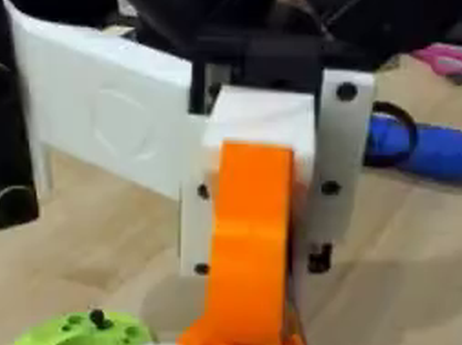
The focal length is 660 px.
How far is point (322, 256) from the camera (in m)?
0.28
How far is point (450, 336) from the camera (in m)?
0.43
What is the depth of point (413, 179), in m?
0.61
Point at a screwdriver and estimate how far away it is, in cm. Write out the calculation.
Pixel: (450, 157)
Opposite edges: (431, 180), (440, 126)
Span in pixels = √((440 − 431)² + (180 − 126)²) = 55 px
Physical span ≈ 4.9 cm
Distance = focal length × physical span / span in pixels = 660 × 4.9 / 55 = 58.8 cm
